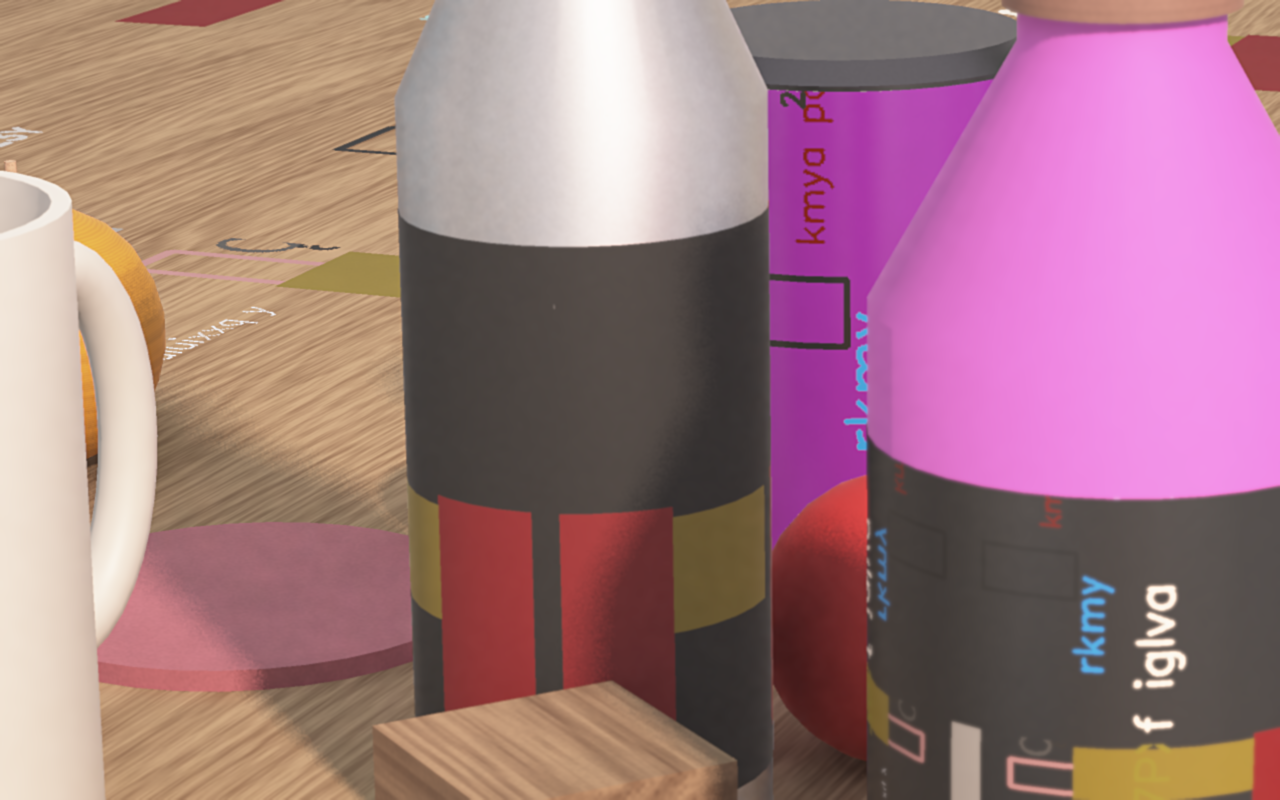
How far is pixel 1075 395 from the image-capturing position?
46.6cm

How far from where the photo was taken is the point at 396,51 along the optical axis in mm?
1339

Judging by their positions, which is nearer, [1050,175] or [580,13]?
[1050,175]

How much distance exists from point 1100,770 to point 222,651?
27.3cm

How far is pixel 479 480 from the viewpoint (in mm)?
594

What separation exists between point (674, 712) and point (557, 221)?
3.16 inches

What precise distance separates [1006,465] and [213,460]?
15.95 inches

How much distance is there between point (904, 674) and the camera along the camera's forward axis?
492 millimetres

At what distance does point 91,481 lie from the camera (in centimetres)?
83.9

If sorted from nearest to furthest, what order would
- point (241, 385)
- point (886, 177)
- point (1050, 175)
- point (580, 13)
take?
1. point (1050, 175)
2. point (580, 13)
3. point (886, 177)
4. point (241, 385)

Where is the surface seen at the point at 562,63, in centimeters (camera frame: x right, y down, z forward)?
(-1.1, -5.0, 57.6)

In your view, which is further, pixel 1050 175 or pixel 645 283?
pixel 645 283

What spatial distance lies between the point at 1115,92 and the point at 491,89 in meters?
0.133

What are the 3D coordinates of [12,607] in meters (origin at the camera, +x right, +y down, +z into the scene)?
(-0.095, 0.031, 0.588)

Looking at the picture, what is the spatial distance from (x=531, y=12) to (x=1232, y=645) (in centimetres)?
16.2

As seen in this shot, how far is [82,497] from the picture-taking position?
606 millimetres

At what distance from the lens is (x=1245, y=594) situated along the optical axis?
18.67 inches

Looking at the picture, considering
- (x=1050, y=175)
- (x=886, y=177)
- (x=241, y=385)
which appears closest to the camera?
(x=1050, y=175)

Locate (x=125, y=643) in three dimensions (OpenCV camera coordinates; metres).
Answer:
(-0.095, 0.045, 0.721)

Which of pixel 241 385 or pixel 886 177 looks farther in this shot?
pixel 241 385

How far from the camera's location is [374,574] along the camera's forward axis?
759 mm

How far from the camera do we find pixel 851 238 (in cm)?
70.3
